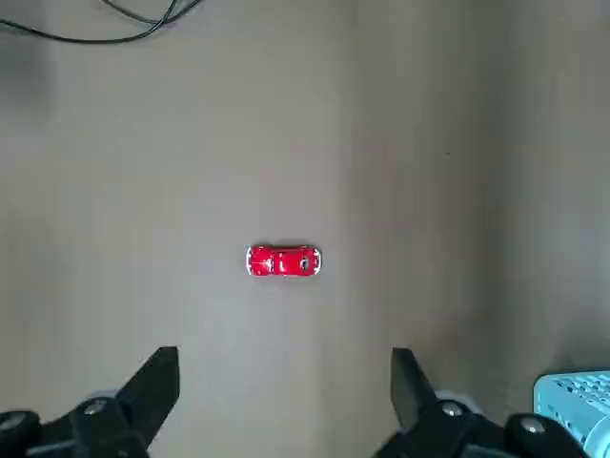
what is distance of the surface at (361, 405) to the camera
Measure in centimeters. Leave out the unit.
63.0
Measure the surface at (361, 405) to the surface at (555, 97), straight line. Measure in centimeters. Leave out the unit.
59.2
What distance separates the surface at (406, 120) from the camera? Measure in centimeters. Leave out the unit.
58.1
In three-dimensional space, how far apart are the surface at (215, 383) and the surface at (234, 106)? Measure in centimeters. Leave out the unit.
45.7
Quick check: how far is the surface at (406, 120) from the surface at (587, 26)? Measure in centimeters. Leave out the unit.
30.9
